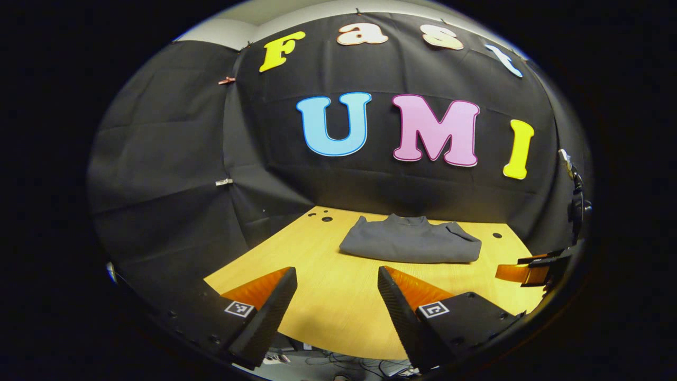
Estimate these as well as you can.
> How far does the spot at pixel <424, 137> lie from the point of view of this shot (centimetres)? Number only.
55.2
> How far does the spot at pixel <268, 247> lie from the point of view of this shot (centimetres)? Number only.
58.5
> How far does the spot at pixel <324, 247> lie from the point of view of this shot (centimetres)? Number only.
59.0
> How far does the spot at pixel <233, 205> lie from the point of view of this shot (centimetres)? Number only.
81.0
